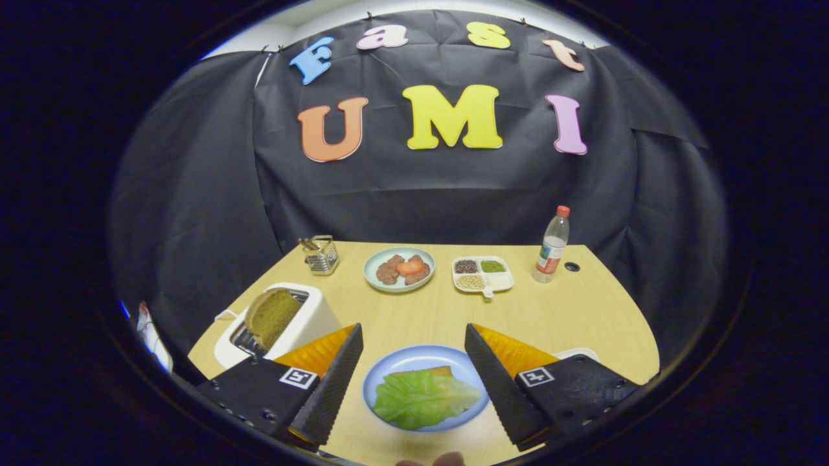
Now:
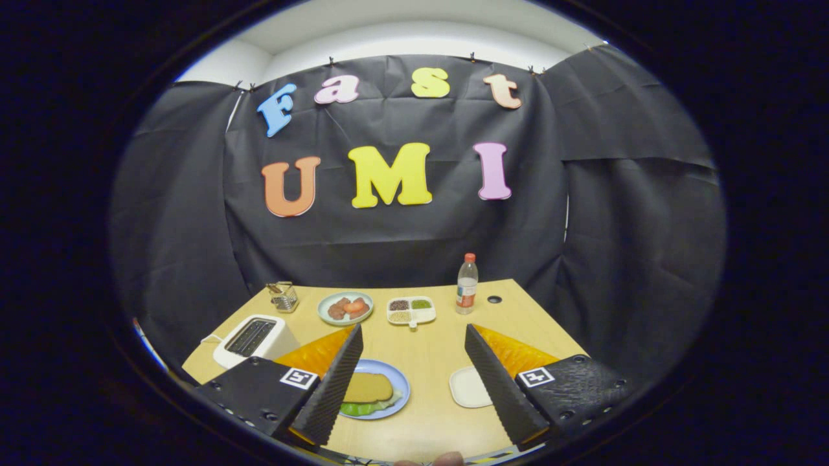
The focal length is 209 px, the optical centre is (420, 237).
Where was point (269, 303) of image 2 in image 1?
[303, 264]
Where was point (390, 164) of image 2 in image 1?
[453, 104]
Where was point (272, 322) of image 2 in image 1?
[300, 293]
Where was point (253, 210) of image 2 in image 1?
[287, 159]
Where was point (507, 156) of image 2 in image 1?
[580, 113]
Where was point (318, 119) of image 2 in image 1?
[363, 63]
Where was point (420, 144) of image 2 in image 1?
[486, 87]
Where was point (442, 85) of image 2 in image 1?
[500, 38]
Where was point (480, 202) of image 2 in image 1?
[556, 154]
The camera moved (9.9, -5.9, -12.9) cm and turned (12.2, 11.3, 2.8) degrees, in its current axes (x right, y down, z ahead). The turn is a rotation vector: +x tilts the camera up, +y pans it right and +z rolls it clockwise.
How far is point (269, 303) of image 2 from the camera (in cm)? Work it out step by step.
Match in image 1: (303, 264)
Lens distortion: too large to triangulate
Depth by eye ≈ 64.7 cm
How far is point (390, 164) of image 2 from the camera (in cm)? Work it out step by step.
Match in image 1: (453, 104)
Lens distortion: too large to triangulate
Depth by eye ≈ 84.3 cm
